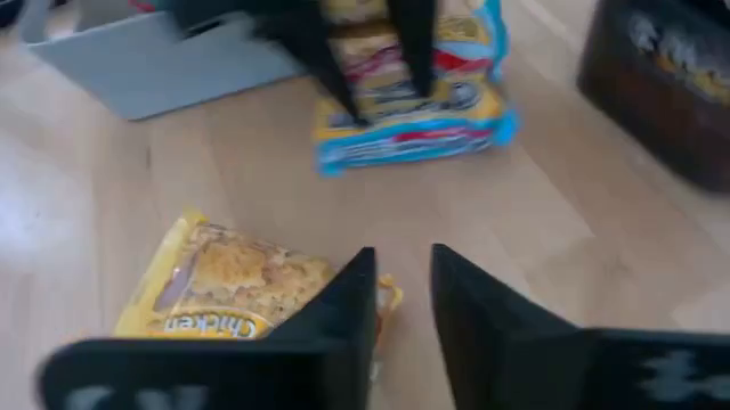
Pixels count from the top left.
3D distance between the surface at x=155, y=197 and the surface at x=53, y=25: 0.178m
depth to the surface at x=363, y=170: 0.248m
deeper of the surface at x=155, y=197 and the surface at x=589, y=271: The surface at x=155, y=197
